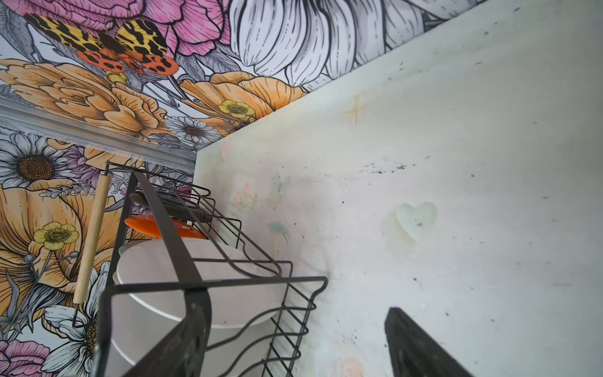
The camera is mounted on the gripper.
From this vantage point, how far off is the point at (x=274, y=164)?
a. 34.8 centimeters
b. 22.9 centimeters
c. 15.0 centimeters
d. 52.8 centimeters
a
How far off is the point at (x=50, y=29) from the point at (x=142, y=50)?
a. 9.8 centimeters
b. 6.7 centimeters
a
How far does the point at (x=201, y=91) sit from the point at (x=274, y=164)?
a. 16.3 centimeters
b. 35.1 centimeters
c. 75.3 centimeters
a
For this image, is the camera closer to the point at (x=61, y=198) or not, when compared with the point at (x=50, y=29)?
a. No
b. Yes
a
